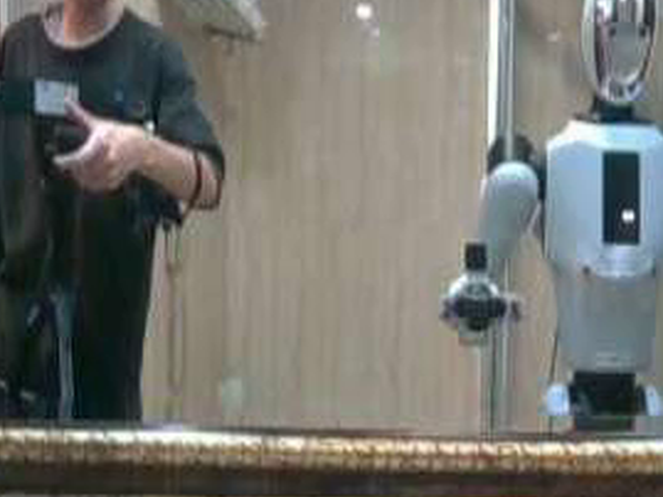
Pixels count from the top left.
Question: How far back from the lens is pixel [577, 316] (m)? Just the number.
Answer: 1.48

Question: which of pixel [366, 146] and pixel [62, 136] does the camera see from farther away
Answer: pixel [366, 146]

Question: Can you estimate how far pixel [62, 136] is from pixel [407, 168] (m)? Just the number.
Answer: 1.52

Question: What's the depth to pixel [560, 399] (m)? Just the number.
Answer: 1.45

